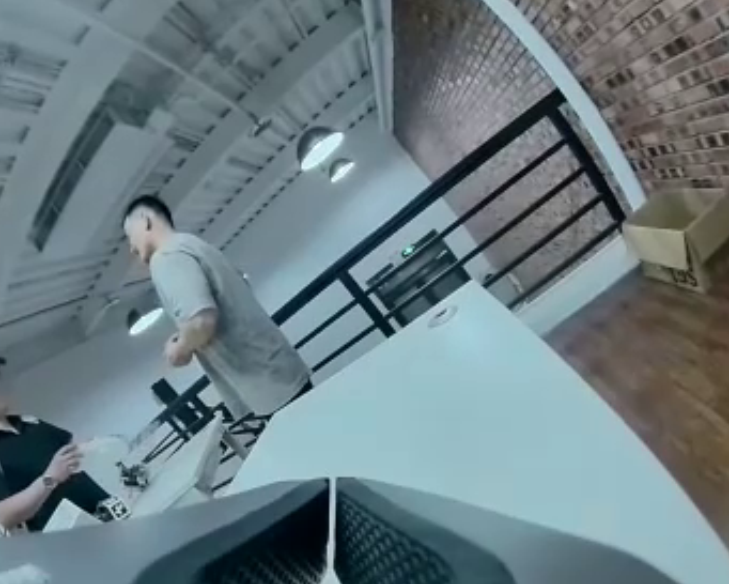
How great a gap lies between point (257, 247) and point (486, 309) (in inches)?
190.77

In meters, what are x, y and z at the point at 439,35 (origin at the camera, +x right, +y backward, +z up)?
(0.554, -2.010, 1.841)

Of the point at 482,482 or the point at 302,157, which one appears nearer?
the point at 482,482

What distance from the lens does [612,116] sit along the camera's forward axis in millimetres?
1201

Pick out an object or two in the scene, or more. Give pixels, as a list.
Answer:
- black railing (484, 204)

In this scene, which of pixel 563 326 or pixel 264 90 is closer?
pixel 563 326

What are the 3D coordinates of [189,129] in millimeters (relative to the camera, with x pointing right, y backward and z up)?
(-1606, -2653, 1557)

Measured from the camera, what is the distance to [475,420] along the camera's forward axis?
0.289 meters

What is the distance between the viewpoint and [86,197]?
189.5 centimetres

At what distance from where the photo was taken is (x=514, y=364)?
0.322 meters

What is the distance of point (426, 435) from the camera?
321mm

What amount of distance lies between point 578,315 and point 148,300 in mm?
4762

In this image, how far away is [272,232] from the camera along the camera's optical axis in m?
4.884

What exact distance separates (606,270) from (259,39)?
2983 millimetres

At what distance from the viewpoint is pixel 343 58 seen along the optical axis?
11.216ft

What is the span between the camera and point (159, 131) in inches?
76.72

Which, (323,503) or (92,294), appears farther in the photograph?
(92,294)

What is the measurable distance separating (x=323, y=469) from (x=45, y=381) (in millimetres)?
4661
